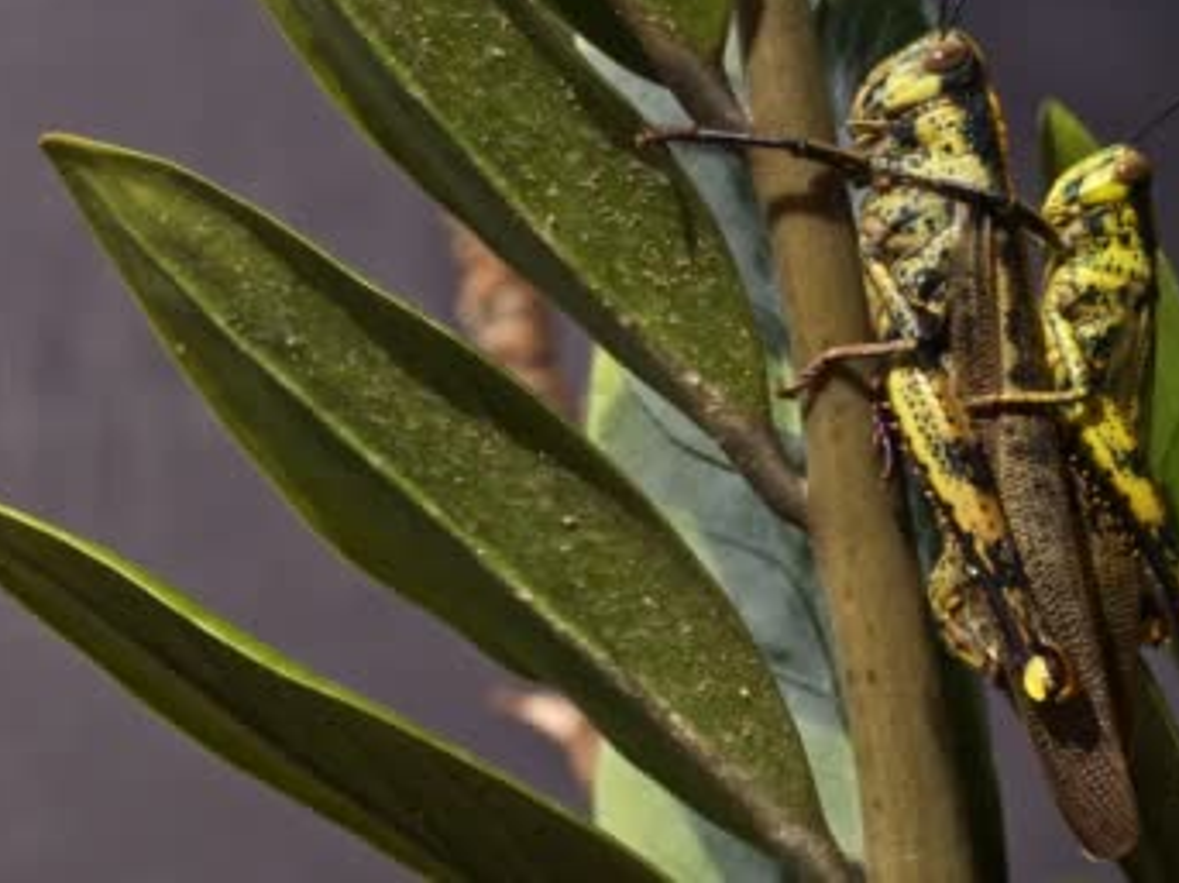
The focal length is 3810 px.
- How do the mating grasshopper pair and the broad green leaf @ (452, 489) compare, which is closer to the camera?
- the broad green leaf
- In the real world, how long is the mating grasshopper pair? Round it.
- 0.07 meters
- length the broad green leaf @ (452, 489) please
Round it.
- 0.07 meters
